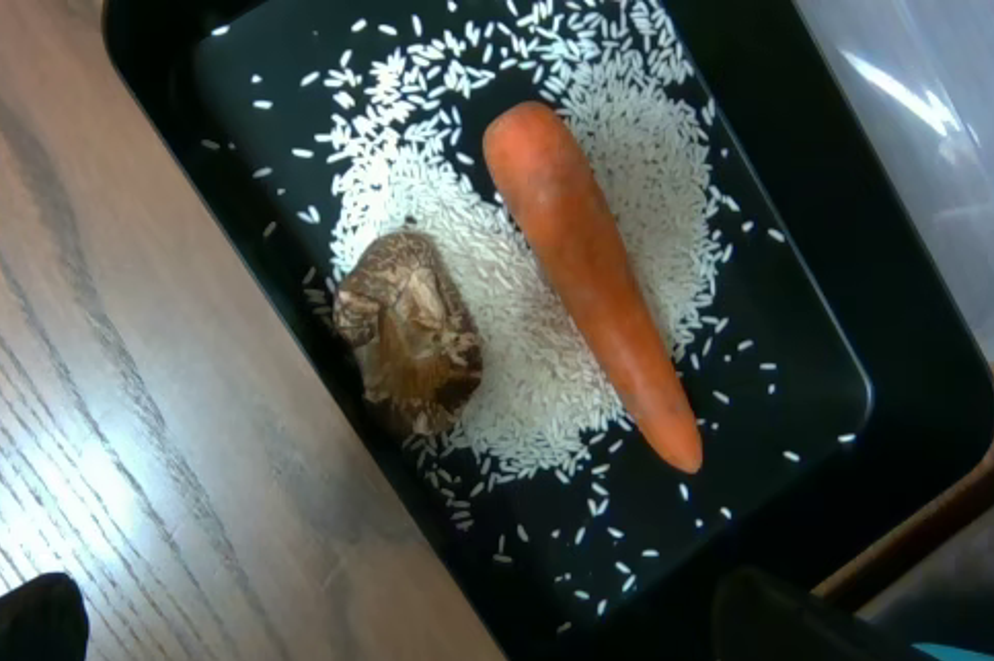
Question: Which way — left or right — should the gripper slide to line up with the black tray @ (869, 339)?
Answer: right

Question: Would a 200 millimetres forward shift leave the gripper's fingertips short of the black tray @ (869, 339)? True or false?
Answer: false

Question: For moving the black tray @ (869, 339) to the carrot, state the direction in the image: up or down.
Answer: up

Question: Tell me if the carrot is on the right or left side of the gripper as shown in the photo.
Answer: right

